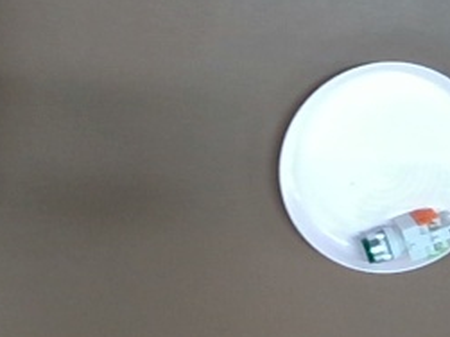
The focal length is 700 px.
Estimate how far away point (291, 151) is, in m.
0.597
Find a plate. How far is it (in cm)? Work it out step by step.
Position in the image: (389, 140)
Opposite edges: (388, 63), (388, 271)
Size in pixels = 271 - 63 = 208 px
Real size ≈ 17.9 cm
Depth = focal length * real size / size in pixels = 700 * 17.9 / 208 = 60.2 cm
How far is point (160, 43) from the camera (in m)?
0.595
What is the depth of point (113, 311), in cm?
63.5
